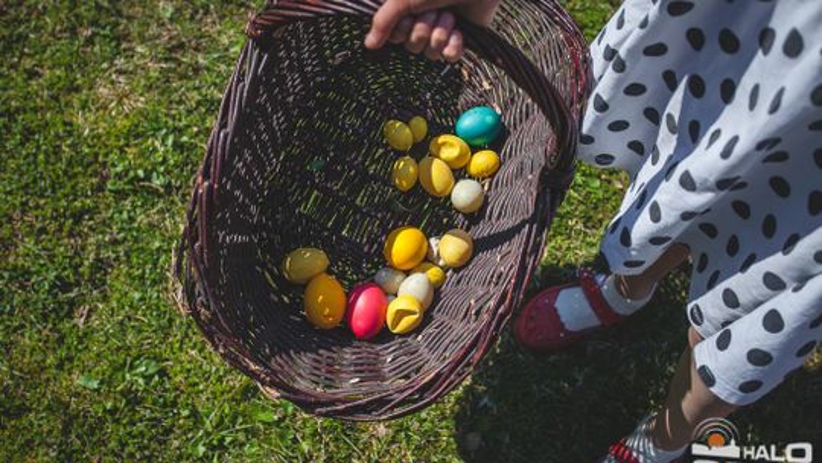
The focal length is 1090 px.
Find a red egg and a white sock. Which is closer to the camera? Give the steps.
Red egg: at (366, 311), depth ≈ 109.8 cm
White sock: at (583, 311), depth ≈ 121.5 cm
Compare the depths: 109.8 < 121.5
Answer: red egg
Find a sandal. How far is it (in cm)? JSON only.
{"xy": [548, 319], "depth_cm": 122.8}
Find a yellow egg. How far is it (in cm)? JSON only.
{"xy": [324, 302], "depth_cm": 110.3}
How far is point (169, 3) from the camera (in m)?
1.461
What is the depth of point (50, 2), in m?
1.458
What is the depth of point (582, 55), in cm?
100.7
